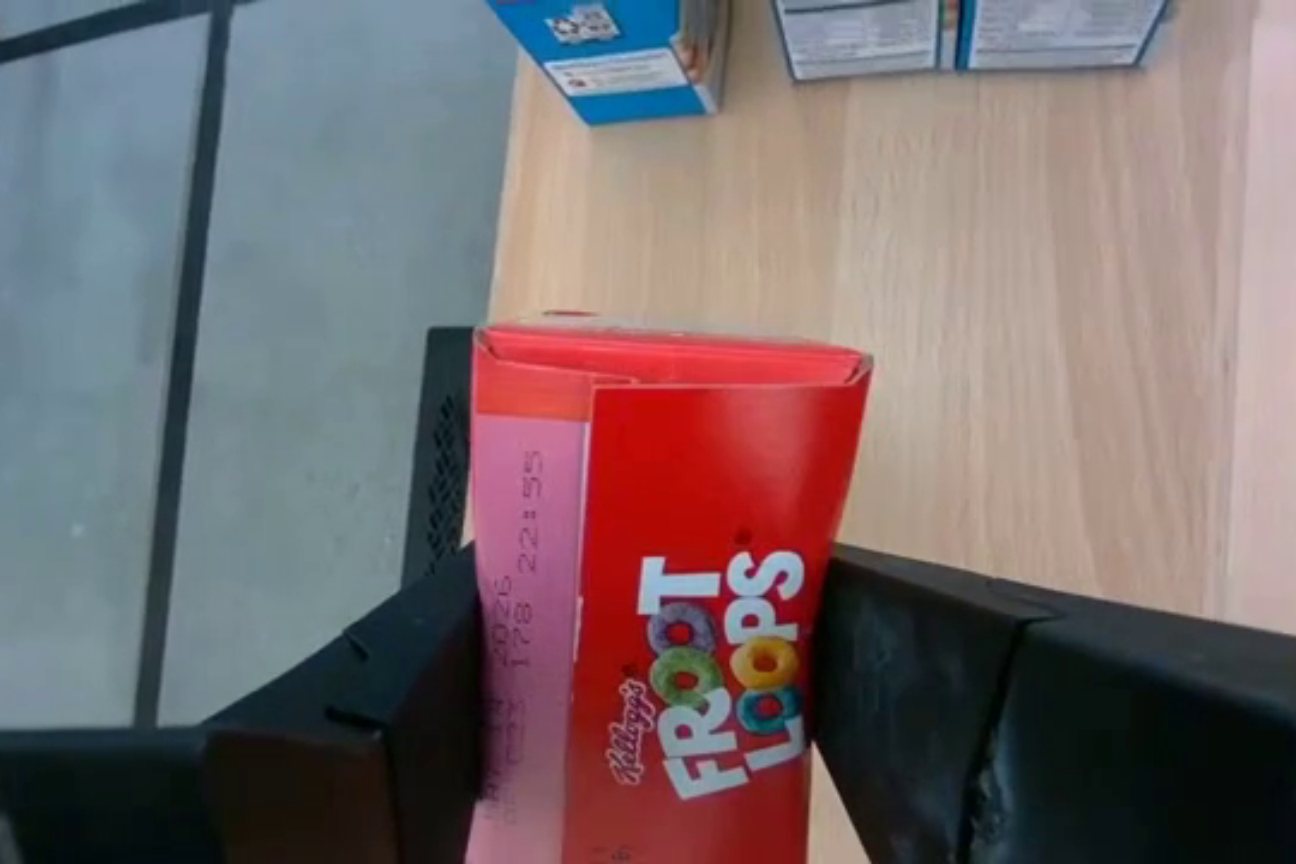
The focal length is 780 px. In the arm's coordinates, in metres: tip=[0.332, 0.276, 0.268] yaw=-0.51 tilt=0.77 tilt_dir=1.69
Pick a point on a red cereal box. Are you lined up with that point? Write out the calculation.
Red cereal box: at (663, 447)
Where the gripper would land if it went straight down: (633, 575)
Error right in the image: about 0.019 m
Error up in the image: about 0.009 m
Image right, in the arm's axes = (cos(yaw), sin(yaw)) = (cos(-0.51), sin(-0.51)) = (0.873, -0.488)
Image up, in the arm's axes = (-sin(yaw), cos(yaw)) = (0.488, 0.873)
Move = error right * image right + error up * image up = 0.019 * (0.873, -0.488) + 0.009 * (0.488, 0.873) = (0.021, -0.001) m
Target = tip + move = (0.332, 0.276) + (0.021, -0.001) = (0.353, 0.275) m
Length of the move = sqrt(0.021^2 + (-0.001)^2) = 0.021 m
Lined up (within 0.02 m)? 0.021 >= 0.02, so no
